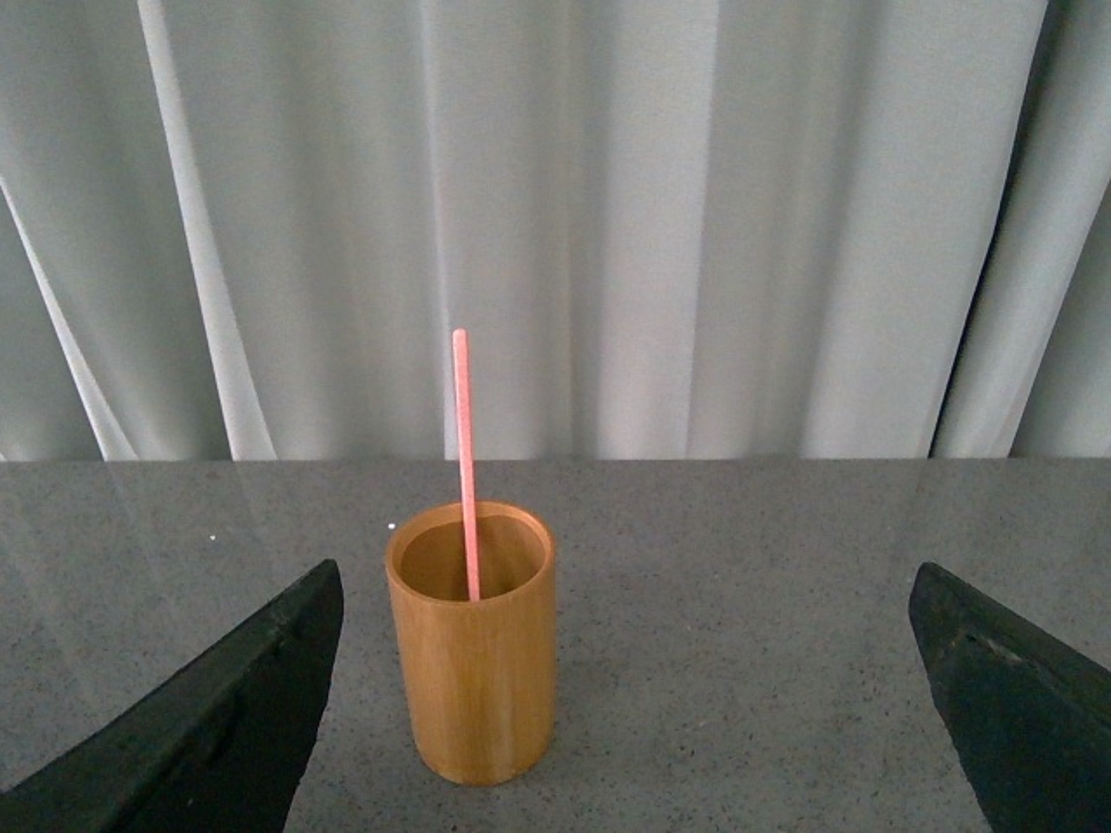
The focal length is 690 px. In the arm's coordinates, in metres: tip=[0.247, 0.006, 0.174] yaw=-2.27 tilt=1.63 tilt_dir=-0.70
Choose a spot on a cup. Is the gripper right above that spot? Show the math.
Cup: pixel (476, 658)
Where the gripper would land: below the image
Error right in the image ≈ -0.051 m
Error up in the image ≈ 0.158 m
Image right, in the arm's axes = (cos(yaw), sin(yaw)) = (cos(-2.27), sin(-2.27)) = (-0.644, -0.765)
Image up, in the arm's axes = (-sin(yaw), cos(yaw)) = (0.765, -0.644)
Move = error right · image right + error up · image up = -0.051 · (-0.644, -0.765) + 0.158 · (0.765, -0.644) = (0.154, -0.063) m
Target = tip + move = (0.247, 0.006) + (0.154, -0.063) = (0.401, -0.057) m
Distance to move = √(0.154² + (-0.063)²) = 0.166 m
Lined up (within 0.02 m)? 0.166 ≥ 0.02, so no
